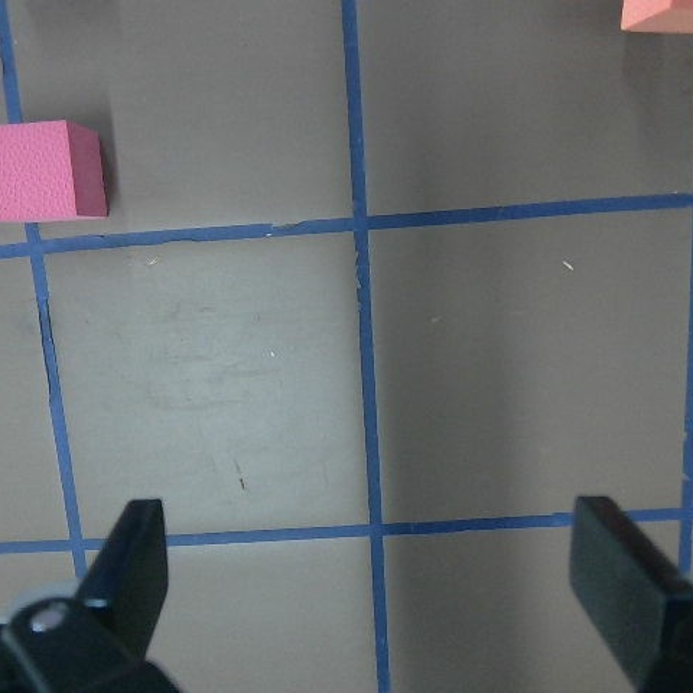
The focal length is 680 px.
The end effector reaches the orange block with its fingertips after moving 20.5 cm right, 17.8 cm up and 29.5 cm forward.
